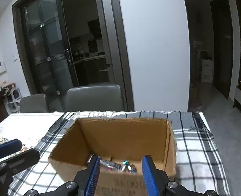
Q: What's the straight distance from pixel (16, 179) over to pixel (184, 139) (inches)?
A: 24.8 in
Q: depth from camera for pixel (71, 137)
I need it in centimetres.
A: 30.5 cm
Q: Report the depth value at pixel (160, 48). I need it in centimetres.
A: 117.6 cm
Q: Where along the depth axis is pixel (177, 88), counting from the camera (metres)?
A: 1.296 m
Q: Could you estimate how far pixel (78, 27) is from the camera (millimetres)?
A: 3301 mm
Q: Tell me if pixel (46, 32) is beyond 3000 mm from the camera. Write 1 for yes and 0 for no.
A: 0
